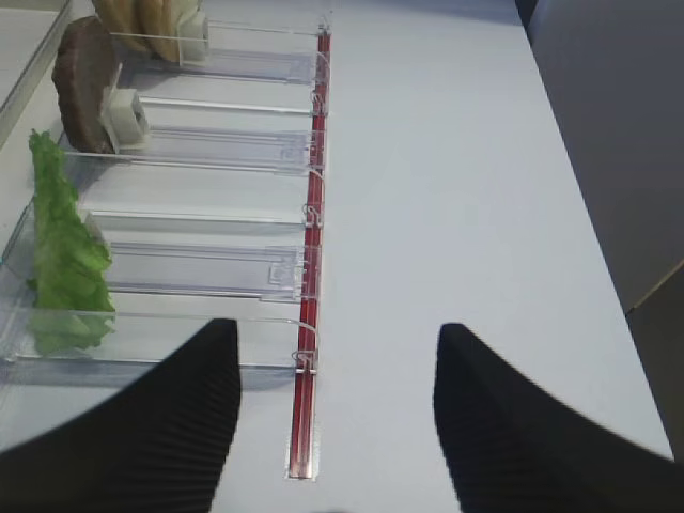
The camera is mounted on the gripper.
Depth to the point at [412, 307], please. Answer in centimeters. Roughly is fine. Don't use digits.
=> thirty-three centimetres
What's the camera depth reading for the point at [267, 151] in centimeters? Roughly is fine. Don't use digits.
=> forty centimetres
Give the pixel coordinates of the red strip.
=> [313, 213]
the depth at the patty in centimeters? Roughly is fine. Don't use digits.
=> thirty-one centimetres
